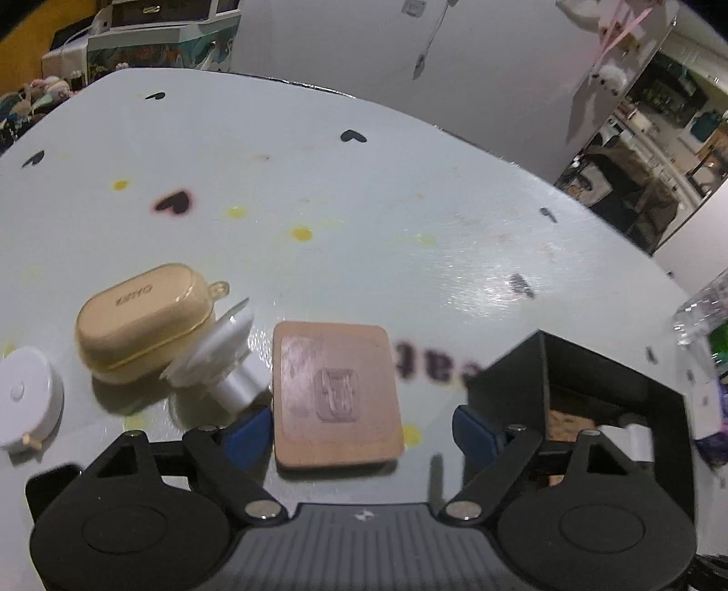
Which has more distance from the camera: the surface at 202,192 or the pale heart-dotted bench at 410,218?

The pale heart-dotted bench at 410,218.

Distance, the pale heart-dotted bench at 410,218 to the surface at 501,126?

34.7 inches.

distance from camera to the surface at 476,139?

35.6 inches.

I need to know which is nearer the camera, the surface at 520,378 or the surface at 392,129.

The surface at 520,378.

